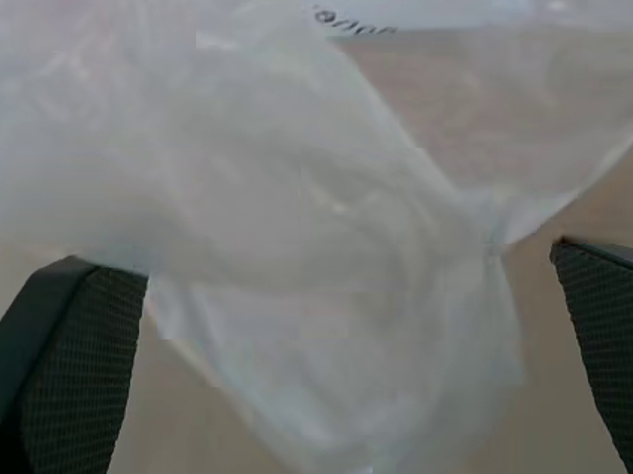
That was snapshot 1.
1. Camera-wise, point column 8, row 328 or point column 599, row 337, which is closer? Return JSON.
{"value": "point column 8, row 328"}
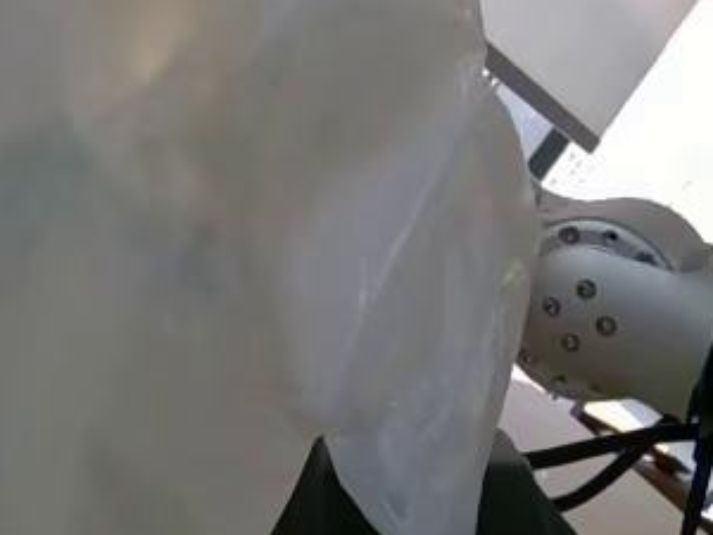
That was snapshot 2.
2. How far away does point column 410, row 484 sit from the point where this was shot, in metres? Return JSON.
{"value_m": 0.070}
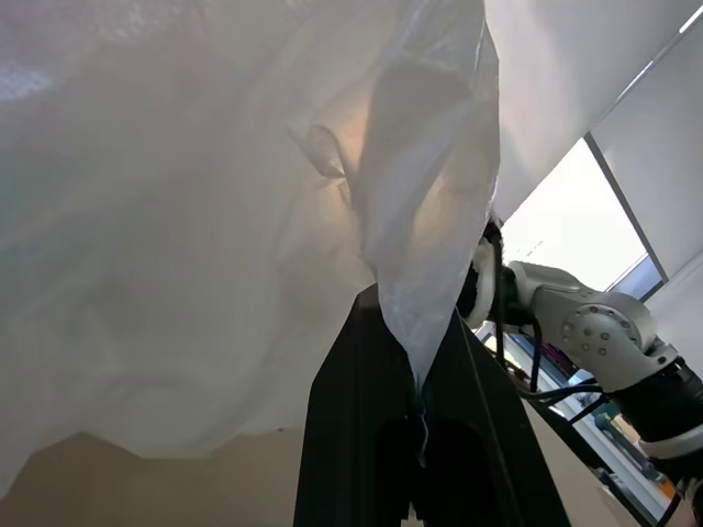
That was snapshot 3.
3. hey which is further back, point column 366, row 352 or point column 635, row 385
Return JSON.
{"value": "point column 635, row 385"}
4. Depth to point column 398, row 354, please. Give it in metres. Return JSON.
{"value_m": 0.065}
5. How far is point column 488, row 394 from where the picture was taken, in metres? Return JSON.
{"value_m": 0.060}
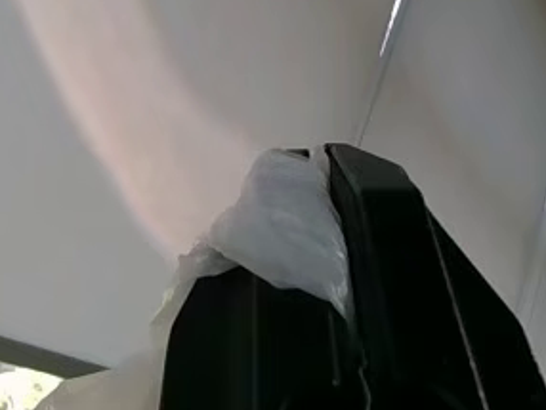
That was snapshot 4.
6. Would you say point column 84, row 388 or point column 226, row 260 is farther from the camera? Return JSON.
{"value": "point column 84, row 388"}
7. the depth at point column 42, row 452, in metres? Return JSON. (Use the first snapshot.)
{"value_m": 0.063}
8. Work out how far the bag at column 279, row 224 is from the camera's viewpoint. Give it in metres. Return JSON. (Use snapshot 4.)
{"value_m": 0.078}
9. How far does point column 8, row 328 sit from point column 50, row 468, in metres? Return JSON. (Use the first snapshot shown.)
{"value_m": 0.016}
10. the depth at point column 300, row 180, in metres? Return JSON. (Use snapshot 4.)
{"value_m": 0.085}
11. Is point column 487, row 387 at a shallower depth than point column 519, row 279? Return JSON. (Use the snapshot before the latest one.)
{"value": true}
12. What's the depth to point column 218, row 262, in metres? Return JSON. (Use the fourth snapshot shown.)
{"value_m": 0.078}
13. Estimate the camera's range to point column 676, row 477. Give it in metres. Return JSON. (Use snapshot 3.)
{"value_m": 0.326}
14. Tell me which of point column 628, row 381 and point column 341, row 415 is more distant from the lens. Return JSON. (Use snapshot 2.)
{"value": "point column 628, row 381"}
